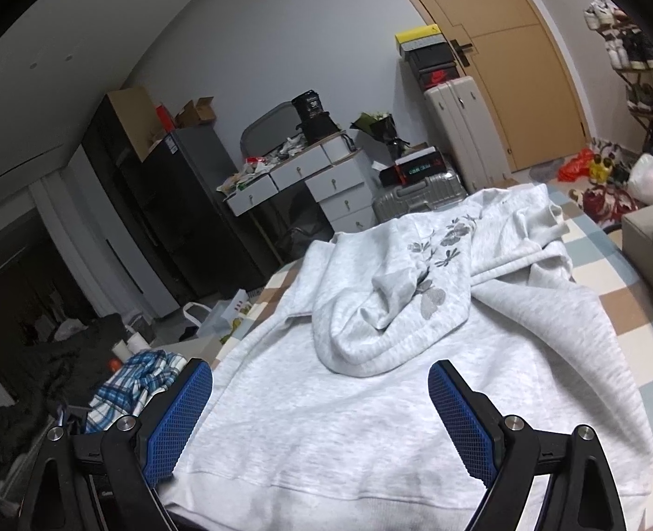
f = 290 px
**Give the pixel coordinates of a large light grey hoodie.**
column 360, row 424

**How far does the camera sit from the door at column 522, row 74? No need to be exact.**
125 cm

